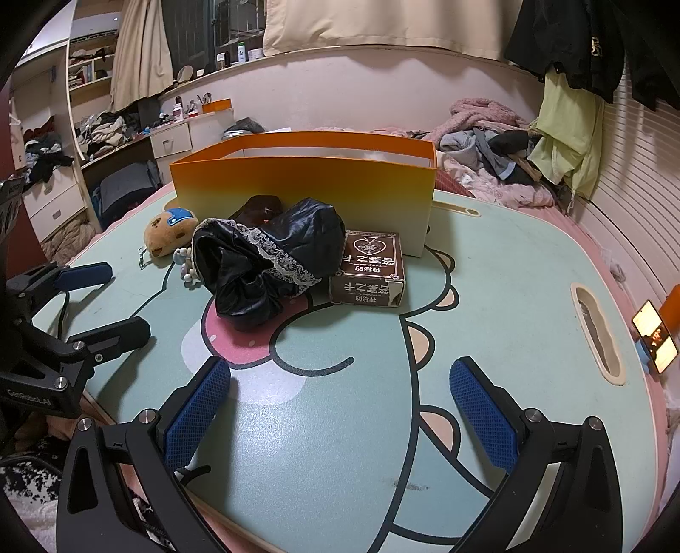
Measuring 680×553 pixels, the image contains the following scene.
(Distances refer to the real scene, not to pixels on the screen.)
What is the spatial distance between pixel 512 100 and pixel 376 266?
57.29 inches

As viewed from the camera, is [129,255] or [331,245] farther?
[129,255]

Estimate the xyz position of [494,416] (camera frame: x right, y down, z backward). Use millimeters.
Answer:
(51, 43, -67)

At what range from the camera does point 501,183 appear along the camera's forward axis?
72.6 cm

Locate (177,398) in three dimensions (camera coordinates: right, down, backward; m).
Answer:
(-0.055, 0.038, -0.071)

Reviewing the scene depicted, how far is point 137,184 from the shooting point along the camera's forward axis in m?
1.261

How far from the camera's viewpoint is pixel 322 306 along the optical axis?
0.487 feet

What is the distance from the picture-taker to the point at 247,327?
0.428 ft

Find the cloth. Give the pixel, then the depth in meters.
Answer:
(272, 260), 0.121 meters

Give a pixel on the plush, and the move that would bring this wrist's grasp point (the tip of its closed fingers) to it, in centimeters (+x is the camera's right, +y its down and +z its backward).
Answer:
(168, 232), offset (-13.9, -8.0, -4.8)

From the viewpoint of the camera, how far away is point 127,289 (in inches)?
6.27

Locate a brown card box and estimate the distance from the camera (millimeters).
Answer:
(370, 268), 142 millimeters

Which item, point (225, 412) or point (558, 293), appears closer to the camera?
point (225, 412)

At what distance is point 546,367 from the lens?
108 millimetres

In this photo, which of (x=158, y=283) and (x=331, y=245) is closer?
(x=331, y=245)

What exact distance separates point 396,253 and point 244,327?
0.097 m

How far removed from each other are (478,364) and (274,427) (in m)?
0.101

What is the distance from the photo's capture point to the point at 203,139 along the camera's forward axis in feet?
3.865

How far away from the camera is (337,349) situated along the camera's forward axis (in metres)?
0.126

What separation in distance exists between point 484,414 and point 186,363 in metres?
0.137
